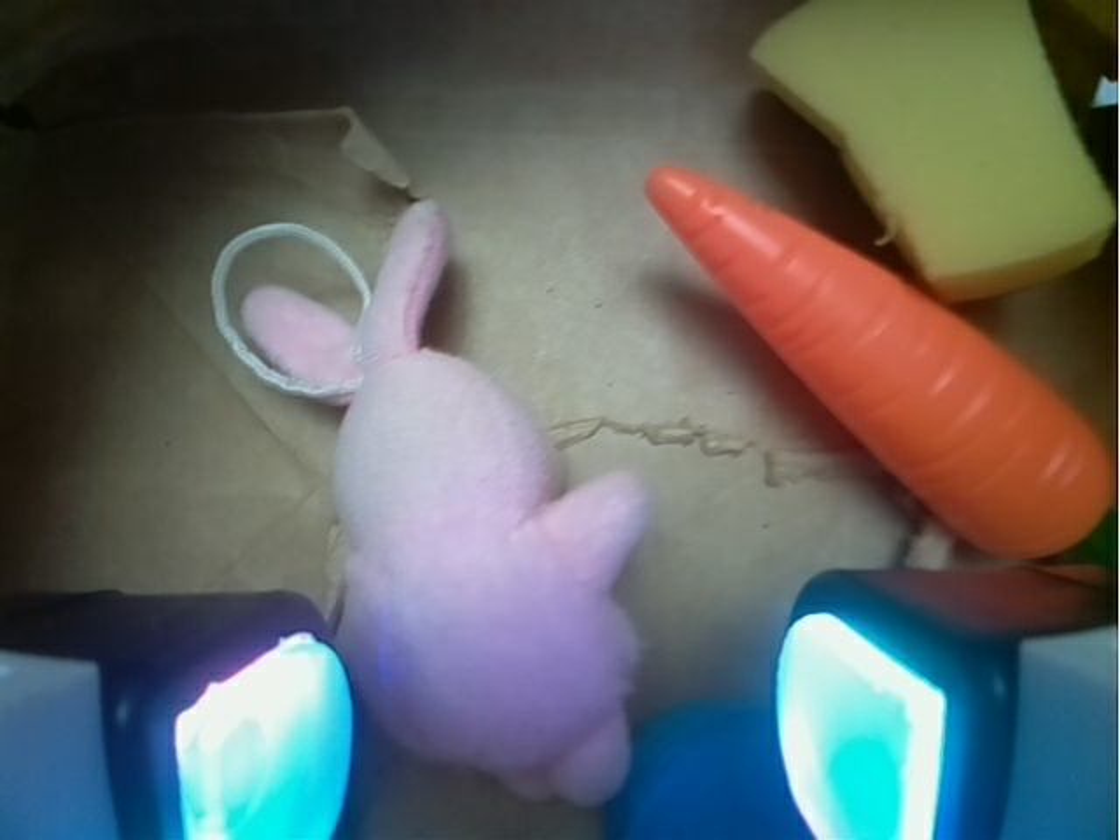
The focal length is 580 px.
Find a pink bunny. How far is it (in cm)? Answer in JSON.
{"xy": [462, 569], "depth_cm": 7.9}
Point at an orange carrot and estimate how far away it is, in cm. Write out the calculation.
Position in the image: (893, 368)
Edge pixels: (825, 403), (923, 294)
Span in the image = sqrt((923 - 825)^2 + (403 - 294)^2) = 147 px
Physical span: about 2.3 cm
Depth = focal length * physical span / span in the image = 580 * 2.3 / 147 = 9.1 cm
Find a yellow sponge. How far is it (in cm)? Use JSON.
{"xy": [954, 123], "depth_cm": 7.7}
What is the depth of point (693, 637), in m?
0.114
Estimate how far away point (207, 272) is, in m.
0.116
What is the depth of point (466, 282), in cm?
11.9
